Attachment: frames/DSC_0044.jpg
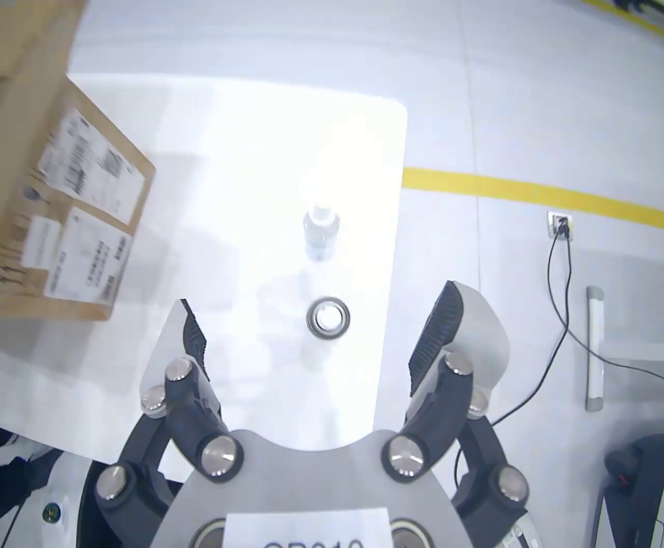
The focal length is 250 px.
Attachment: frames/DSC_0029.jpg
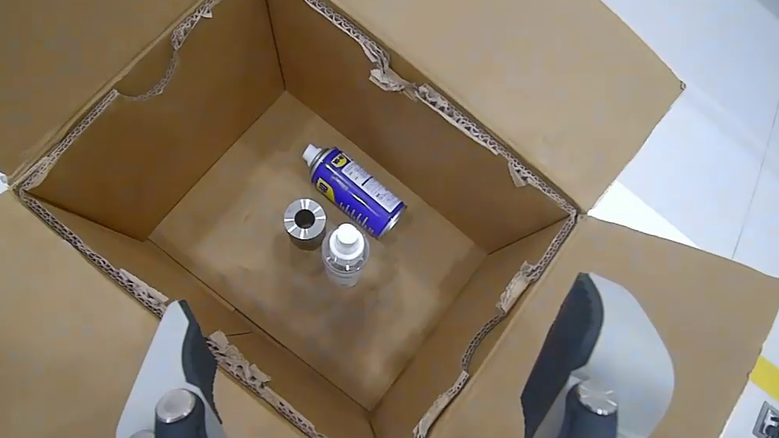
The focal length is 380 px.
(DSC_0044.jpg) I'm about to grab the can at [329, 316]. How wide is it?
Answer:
It measures about 5.7 centimetres.
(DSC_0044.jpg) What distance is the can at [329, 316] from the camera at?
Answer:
Estimated at 33.4 centimetres.
